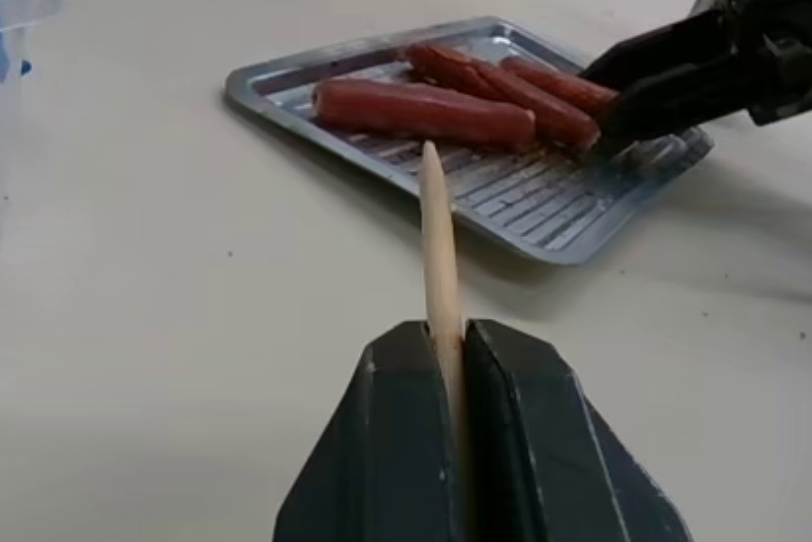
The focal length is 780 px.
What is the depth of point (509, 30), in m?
0.452
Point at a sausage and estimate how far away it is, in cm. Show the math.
Position in the image: (418, 111)
Opposite edges: (422, 138), (429, 85)
Apparent size = √((429 − 422)² + (138 − 85)²) = 53 px
True size ≈ 2.1 cm
Depth = focal length × true size ÷ apparent size = 780 × 2.1 ÷ 53 = 30.9 cm
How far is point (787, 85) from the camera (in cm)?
32.0
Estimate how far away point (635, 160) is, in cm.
36.3
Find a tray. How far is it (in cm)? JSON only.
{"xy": [548, 207], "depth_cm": 29.4}
